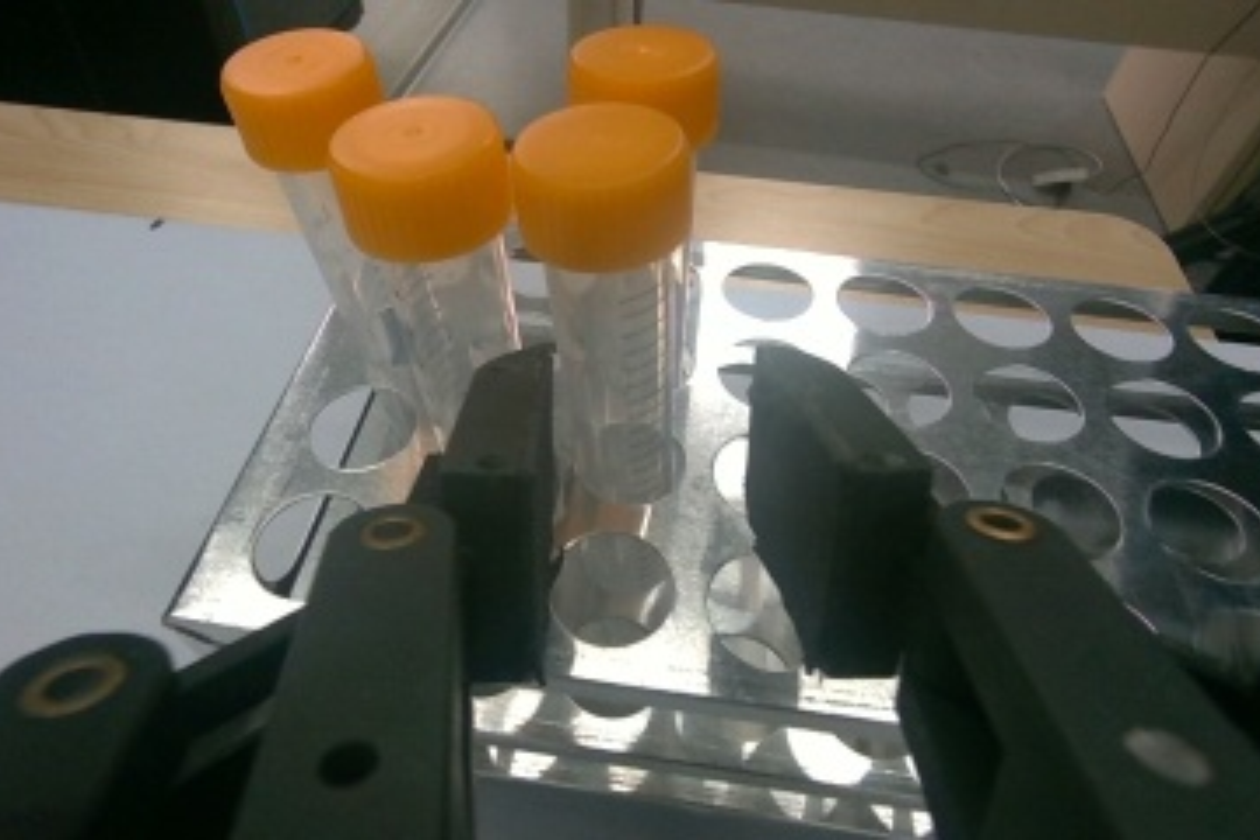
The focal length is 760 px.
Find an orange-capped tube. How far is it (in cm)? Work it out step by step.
Pixel: (645, 64)
Opposite edges: (576, 48), (719, 97)
Size in the image = √((719 − 576)² + (97 − 48)²) = 151 px
Real size ≈ 2.0 cm
Distance from the camera = focal length × real size ÷ size in the image = 760 × 2.0 ÷ 151 = 10.1 cm
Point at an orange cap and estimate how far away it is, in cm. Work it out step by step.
Pixel: (302, 82)
Opposite edges: (235, 125), (375, 70)
Size in the image = √((375 − 235)² + (125 − 70)²) = 150 px
Real size ≈ 2.1 cm
Distance from the camera = focal length × real size ÷ size in the image = 760 × 2.1 ÷ 150 = 10.6 cm
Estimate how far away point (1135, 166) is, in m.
1.59
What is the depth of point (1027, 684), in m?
0.06
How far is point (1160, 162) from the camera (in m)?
1.50
